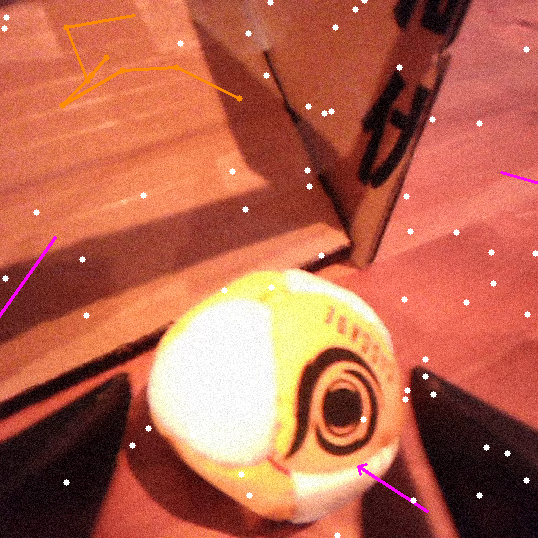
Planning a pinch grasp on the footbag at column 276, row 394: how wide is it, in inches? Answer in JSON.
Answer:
{"result_in": 2.3}
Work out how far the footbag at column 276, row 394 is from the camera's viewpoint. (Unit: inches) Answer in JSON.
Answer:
{"result_in": 4.1}
